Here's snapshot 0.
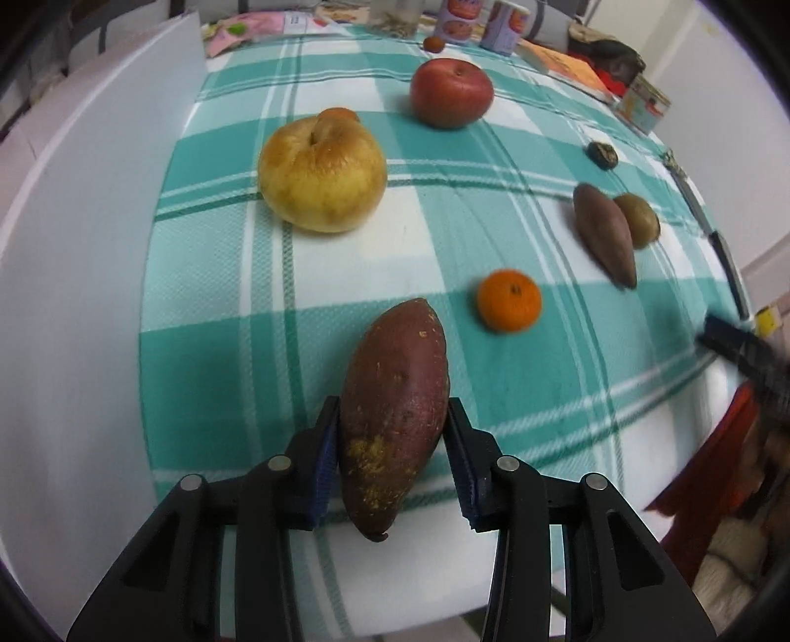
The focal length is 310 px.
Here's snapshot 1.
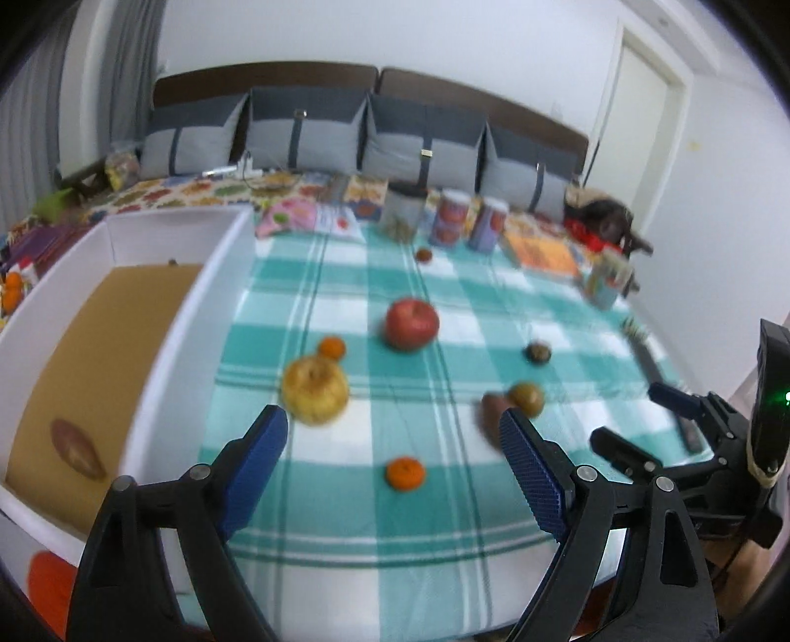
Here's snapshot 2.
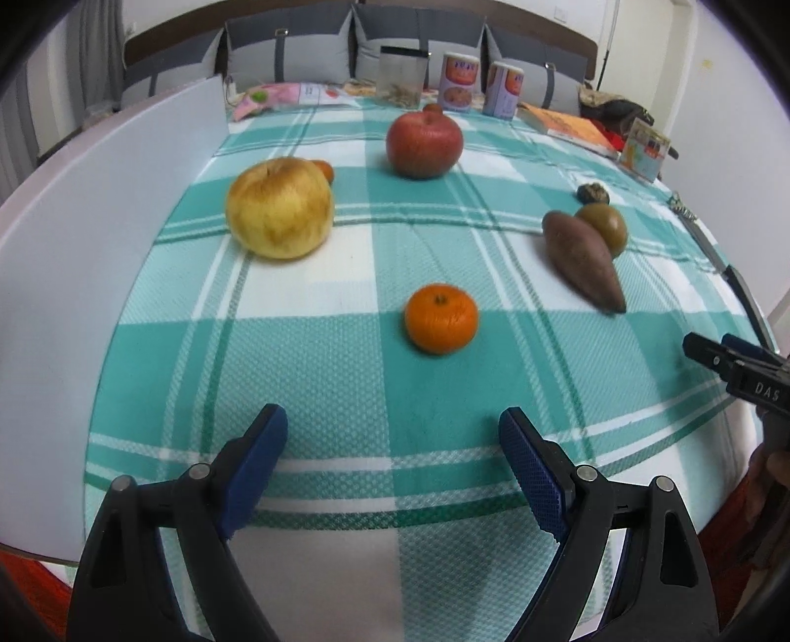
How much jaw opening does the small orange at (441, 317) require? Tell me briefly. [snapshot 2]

Around 1.3 inches, I'd say.

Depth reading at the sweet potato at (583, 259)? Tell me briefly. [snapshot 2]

6.4 inches, roughly.

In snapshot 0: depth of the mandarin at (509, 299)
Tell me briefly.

I'd say 5.3 inches.

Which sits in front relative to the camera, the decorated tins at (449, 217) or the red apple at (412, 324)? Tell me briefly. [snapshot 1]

That's the red apple.

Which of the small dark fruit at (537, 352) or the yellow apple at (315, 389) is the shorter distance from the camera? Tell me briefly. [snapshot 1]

the yellow apple

